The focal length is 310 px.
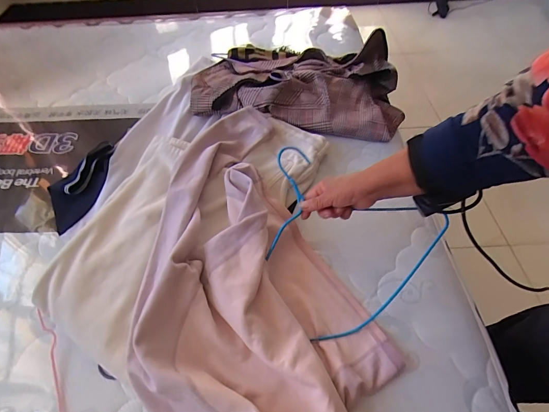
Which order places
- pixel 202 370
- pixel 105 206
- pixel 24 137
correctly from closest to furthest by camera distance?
pixel 202 370, pixel 105 206, pixel 24 137

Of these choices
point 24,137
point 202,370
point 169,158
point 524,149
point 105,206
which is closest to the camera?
point 524,149

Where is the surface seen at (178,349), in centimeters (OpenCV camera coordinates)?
(-13.5, 20.0, 43.0)

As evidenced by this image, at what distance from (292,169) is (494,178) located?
32.8 centimetres

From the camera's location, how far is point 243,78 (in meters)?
0.71

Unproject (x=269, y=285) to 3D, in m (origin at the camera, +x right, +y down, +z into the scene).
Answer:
(-0.008, 0.120, 0.480)

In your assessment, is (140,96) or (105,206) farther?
(140,96)

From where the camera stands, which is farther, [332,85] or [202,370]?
[332,85]

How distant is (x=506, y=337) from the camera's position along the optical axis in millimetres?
608

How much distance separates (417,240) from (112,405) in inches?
21.78

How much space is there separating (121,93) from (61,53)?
0.825ft

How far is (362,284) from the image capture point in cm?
53.6

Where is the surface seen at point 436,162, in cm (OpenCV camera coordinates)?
(19.5, -5.3, 39.4)

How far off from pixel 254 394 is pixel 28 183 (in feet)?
2.00

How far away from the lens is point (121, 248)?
504 millimetres

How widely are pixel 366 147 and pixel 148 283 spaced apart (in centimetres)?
52.6

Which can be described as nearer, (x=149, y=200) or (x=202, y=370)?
(x=202, y=370)

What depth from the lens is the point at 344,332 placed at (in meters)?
0.48

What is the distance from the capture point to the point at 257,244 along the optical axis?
0.48 m

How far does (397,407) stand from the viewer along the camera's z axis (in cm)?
43.9

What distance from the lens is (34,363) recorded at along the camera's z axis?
45.5cm

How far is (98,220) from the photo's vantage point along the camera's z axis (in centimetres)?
52.4

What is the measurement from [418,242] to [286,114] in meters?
0.37
